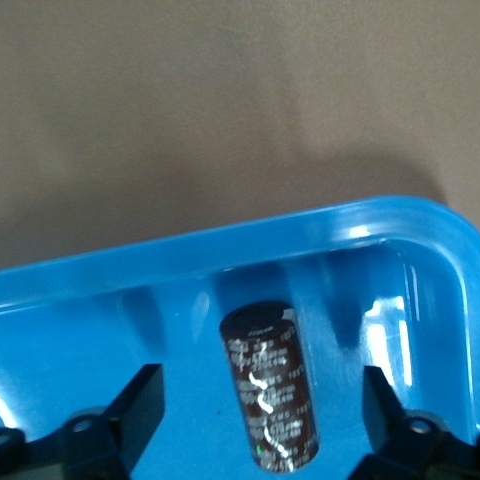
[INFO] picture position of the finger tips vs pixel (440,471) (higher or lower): higher
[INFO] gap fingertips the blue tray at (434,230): 98 mm
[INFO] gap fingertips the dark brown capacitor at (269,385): 30 mm
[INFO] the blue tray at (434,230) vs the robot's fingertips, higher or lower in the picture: higher
